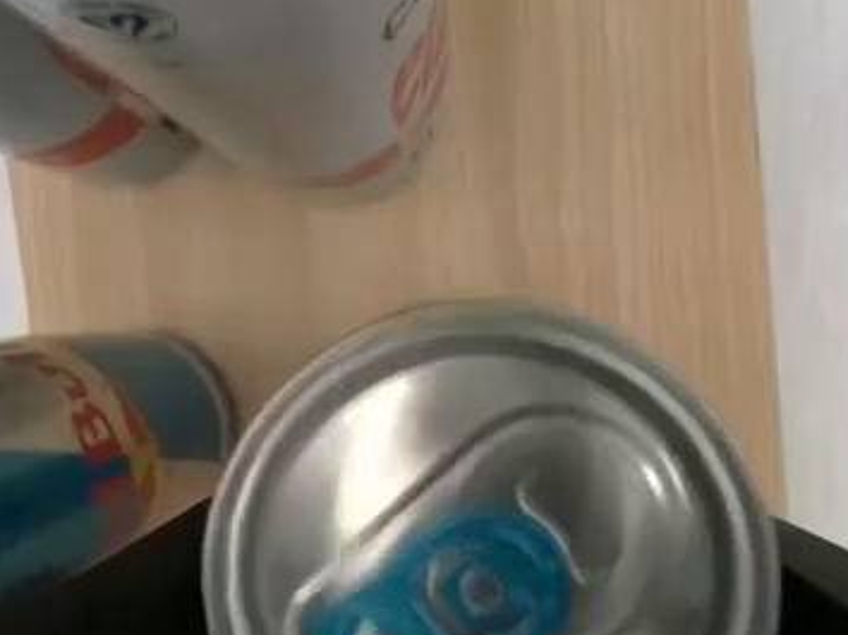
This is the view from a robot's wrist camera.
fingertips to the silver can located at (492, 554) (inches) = 1.7
